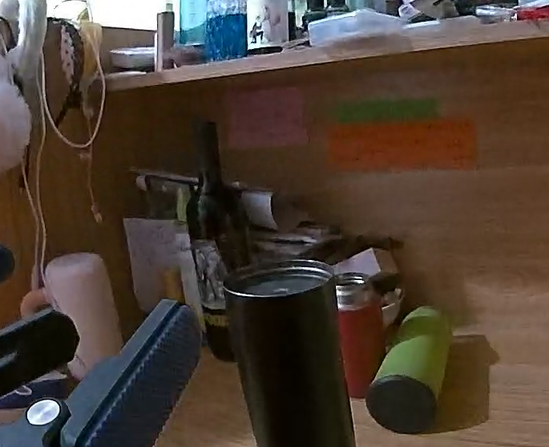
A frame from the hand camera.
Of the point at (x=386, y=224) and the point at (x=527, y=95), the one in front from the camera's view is the point at (x=527, y=95).
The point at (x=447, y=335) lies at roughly 20.7 in from the camera.
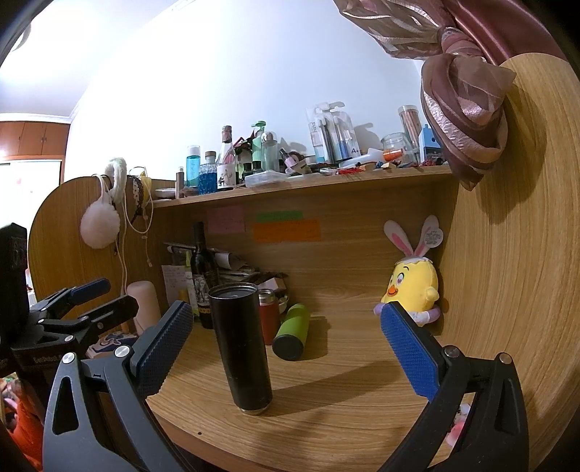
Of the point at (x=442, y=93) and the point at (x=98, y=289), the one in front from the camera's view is the point at (x=442, y=93).
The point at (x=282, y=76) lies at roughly 24.0 in from the camera.
